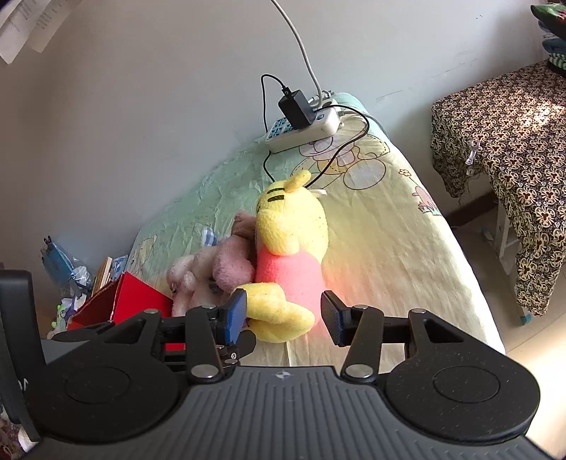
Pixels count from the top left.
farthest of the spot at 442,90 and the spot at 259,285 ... The spot at 442,90.
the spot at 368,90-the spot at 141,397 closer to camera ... The spot at 141,397.
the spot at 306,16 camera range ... 45.6 cm.
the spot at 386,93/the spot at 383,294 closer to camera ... The spot at 383,294.
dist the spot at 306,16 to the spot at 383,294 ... 59.0 cm.
